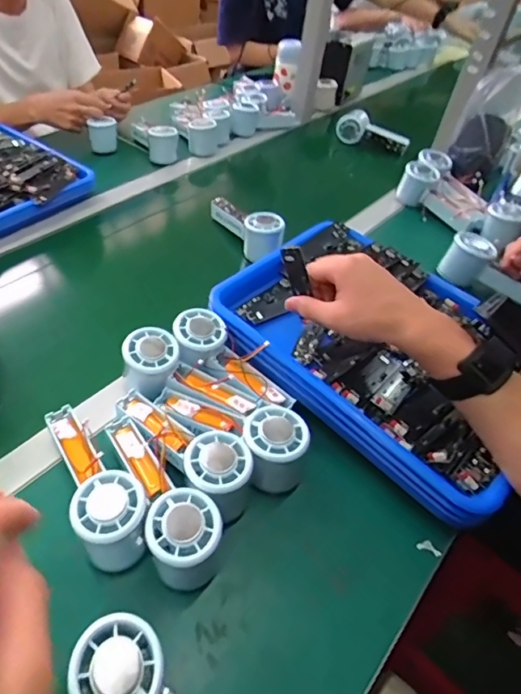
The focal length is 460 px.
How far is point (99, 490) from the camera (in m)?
0.378
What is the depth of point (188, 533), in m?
0.342
